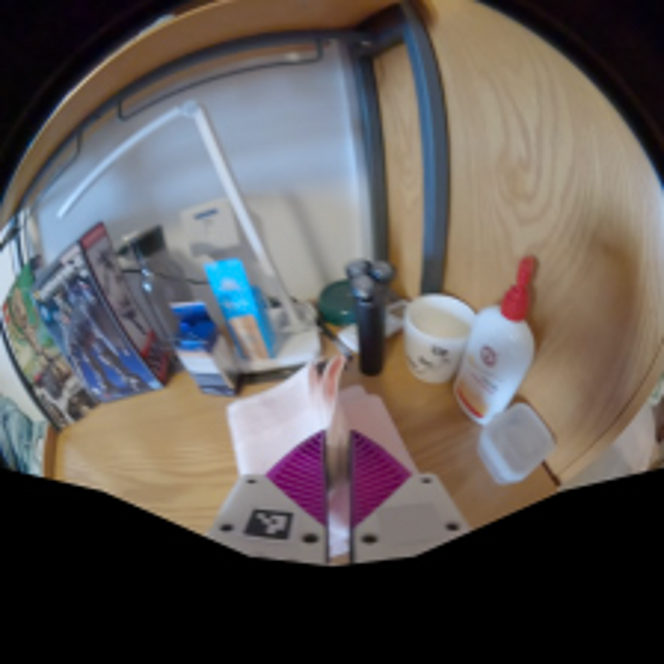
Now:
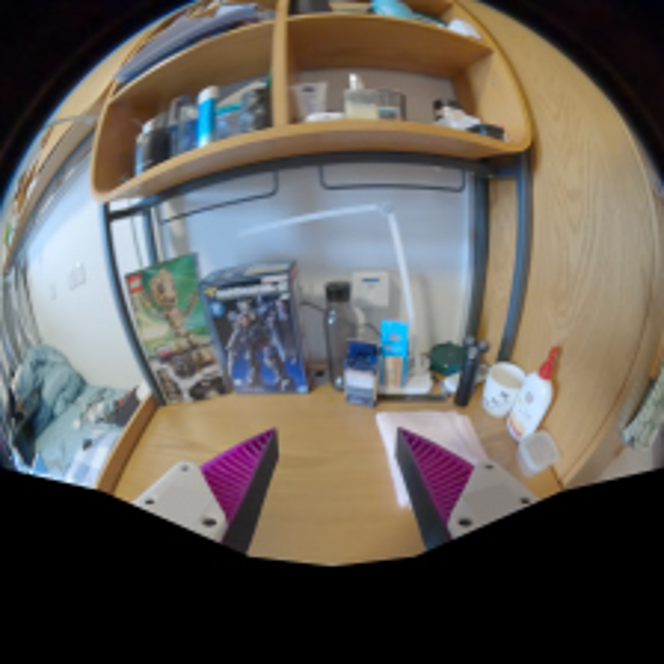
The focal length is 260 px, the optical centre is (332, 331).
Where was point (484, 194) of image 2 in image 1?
[368, 73]
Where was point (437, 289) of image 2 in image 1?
[315, 206]
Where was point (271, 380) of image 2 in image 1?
[119, 382]
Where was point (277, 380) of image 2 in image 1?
[124, 380]
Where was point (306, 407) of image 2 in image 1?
[161, 409]
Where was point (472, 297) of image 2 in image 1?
[371, 210]
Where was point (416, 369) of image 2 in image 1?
[293, 326]
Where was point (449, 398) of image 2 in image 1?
[351, 364]
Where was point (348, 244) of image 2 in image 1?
[178, 178]
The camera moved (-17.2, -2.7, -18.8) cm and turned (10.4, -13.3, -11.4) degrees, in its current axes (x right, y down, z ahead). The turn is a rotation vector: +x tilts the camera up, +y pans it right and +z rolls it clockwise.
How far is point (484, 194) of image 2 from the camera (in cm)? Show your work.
In image 1: (368, 73)
Lens distortion: too large to triangulate
Depth by eye ≈ 49.7 cm
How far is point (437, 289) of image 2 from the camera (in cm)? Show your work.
In image 1: (315, 206)
Lens distortion: too large to triangulate
Depth by eye ≈ 67.2 cm
